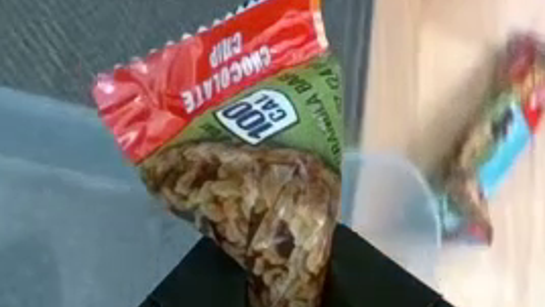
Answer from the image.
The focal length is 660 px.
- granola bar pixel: (238, 157)
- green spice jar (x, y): Not found
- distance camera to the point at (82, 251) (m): 0.227
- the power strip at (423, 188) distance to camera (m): No power strip visible
